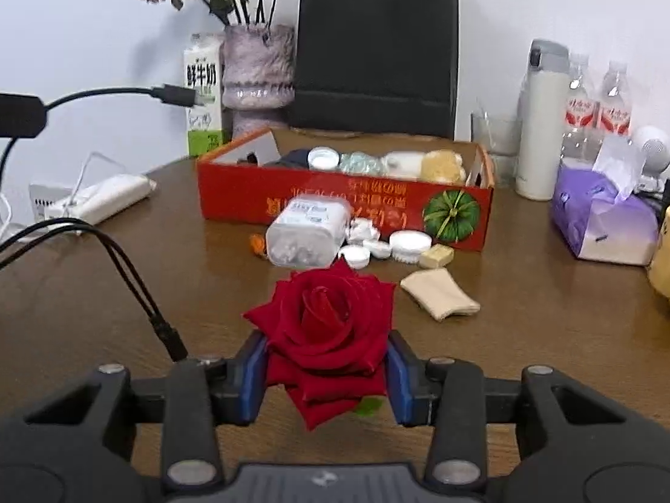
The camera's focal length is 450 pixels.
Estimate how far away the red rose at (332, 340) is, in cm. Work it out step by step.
Physical span ≈ 4.2 cm
Opposite edges: (309, 270), (354, 407)
Span in pixels = √((354 − 309)² + (407 − 270)²) = 144 px
Depth = focal length × physical span ÷ span in pixels = 450 × 4.2 ÷ 144 = 13.1 cm
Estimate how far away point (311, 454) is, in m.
0.218
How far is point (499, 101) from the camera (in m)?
0.691
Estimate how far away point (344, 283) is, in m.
0.128
